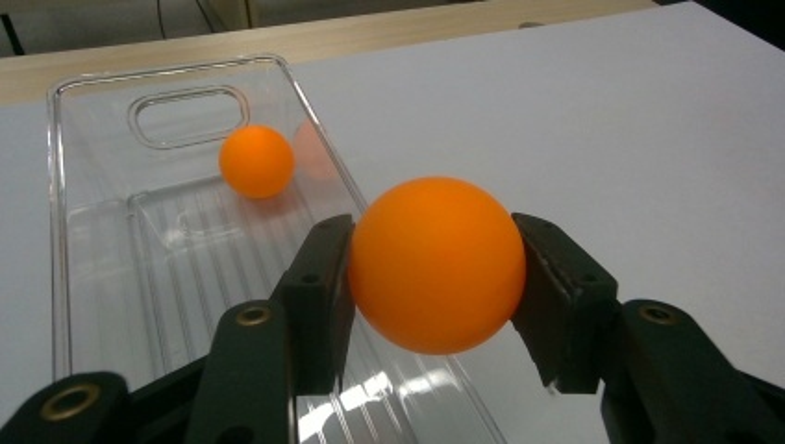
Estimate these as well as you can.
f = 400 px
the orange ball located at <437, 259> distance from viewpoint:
67 mm.
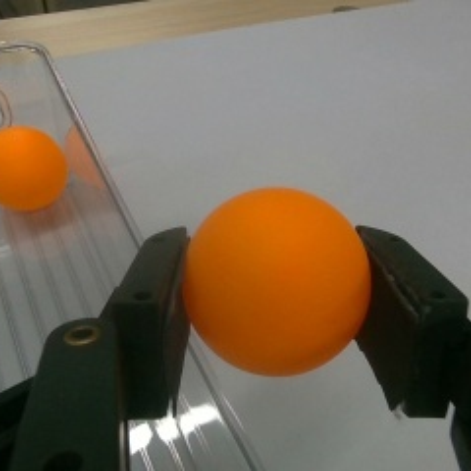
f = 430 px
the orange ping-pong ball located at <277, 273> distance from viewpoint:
67 mm.
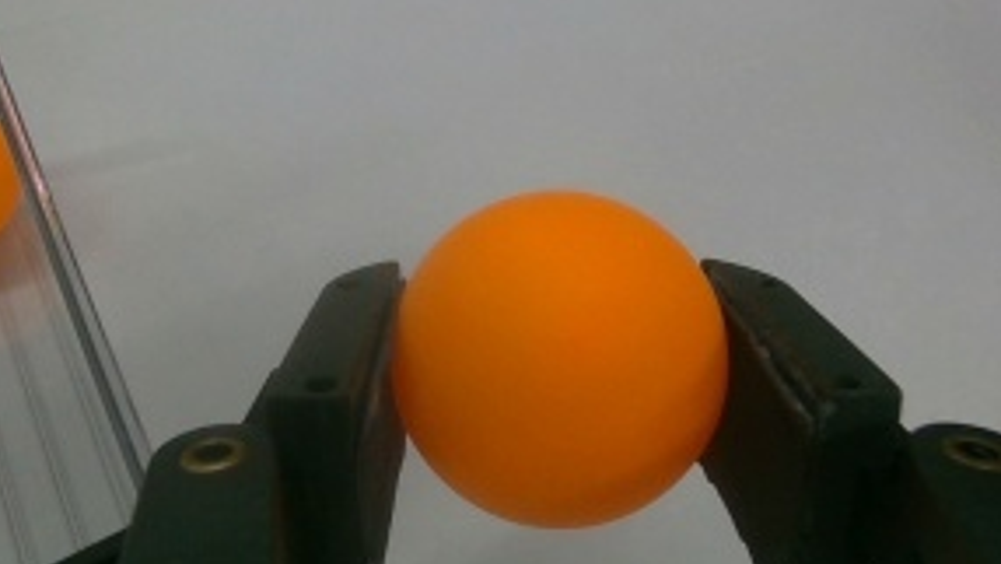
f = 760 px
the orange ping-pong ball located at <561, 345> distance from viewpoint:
67 mm.
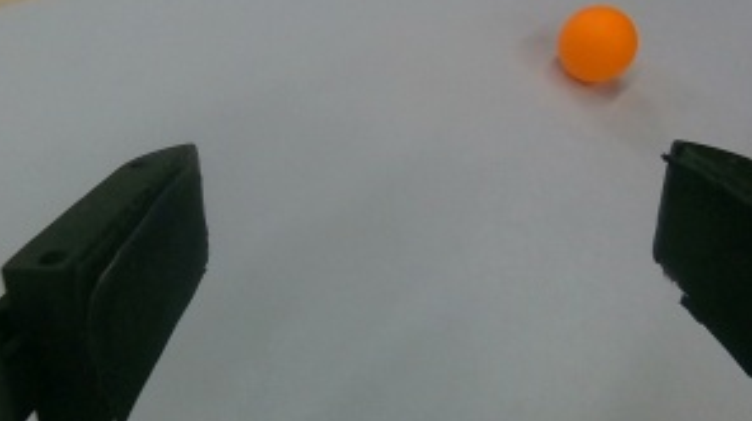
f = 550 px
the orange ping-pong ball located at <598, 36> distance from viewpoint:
278 mm.
